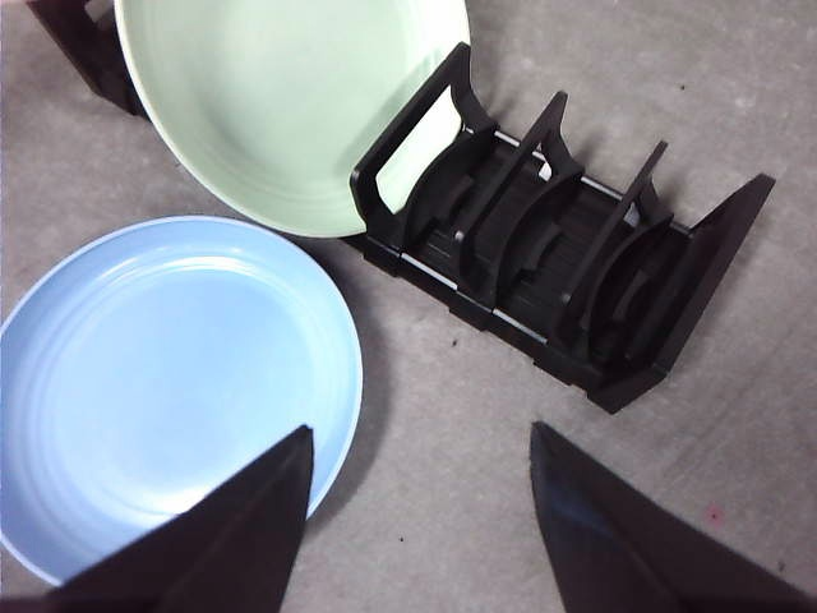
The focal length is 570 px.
1. For this frame, decide whether the end effector is aligned with the rack near (x=562, y=267) to within 4 cm.
no
2. Approach-axis distance from fingertips to the rack near (x=562, y=267), please. Measure in cm. Round it.
about 22 cm
3. How far across, left or right, is the blue plate near (x=167, y=383) from the jaws? Measure in cm. Round it.
14 cm to the left
4. How much reach is still needed along the approach axis to get level with the blue plate near (x=167, y=383)? Measure in cm. Round it.
about 18 cm
